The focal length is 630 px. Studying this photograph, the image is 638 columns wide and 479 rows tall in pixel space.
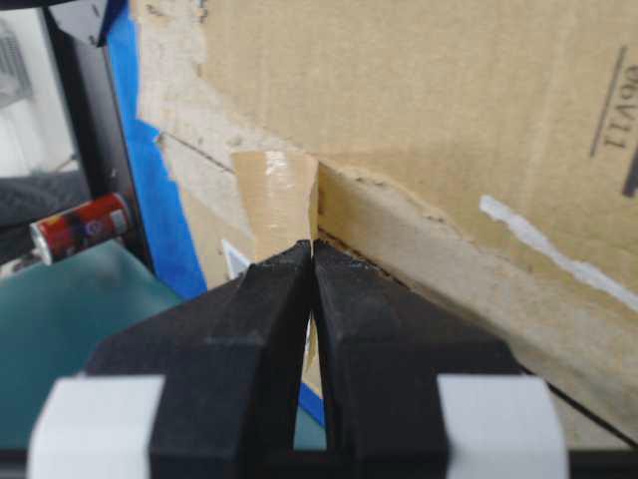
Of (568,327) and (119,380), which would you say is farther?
(568,327)

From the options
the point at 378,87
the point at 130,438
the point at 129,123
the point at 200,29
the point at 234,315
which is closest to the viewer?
the point at 130,438

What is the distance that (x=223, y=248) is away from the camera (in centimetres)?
24.2

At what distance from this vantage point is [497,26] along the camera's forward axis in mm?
107

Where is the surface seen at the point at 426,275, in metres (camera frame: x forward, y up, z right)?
(0.139, -0.009, 0.026)

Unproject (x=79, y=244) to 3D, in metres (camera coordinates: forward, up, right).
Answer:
(0.681, -0.011, -0.246)

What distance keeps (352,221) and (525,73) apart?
59mm

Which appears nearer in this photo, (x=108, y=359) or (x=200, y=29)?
(x=108, y=359)

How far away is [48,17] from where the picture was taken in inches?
22.70

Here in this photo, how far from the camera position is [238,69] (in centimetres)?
17.4

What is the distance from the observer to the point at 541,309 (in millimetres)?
116

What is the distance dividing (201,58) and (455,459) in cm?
15.4

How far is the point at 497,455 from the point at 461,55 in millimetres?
77

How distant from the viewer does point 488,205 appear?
0.12 metres

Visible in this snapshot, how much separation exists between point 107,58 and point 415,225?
46.8 centimetres

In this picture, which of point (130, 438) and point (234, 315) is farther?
point (234, 315)

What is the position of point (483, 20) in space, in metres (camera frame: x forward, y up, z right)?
(0.109, 0.037, 0.030)

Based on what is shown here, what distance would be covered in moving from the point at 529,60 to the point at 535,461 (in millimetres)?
69

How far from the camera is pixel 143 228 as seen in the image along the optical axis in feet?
2.20

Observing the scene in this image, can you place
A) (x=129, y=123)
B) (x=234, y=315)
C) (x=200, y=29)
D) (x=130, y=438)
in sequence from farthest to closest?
(x=129, y=123) > (x=200, y=29) > (x=234, y=315) > (x=130, y=438)

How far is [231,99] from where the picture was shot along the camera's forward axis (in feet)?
0.60

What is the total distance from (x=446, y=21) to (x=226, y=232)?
0.434ft

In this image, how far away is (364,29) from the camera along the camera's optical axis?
132mm
